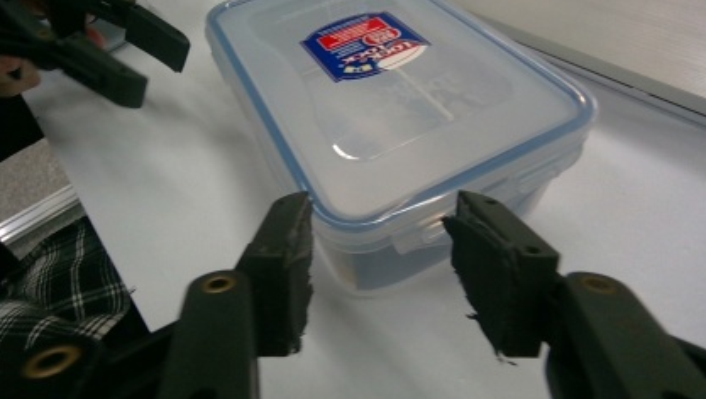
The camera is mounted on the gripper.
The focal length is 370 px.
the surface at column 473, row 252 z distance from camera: 0.088 m
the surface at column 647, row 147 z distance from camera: 0.216 m
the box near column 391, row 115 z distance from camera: 0.151 m
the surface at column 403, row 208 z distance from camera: 0.126 m
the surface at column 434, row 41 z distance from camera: 0.176 m
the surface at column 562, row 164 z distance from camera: 0.143 m
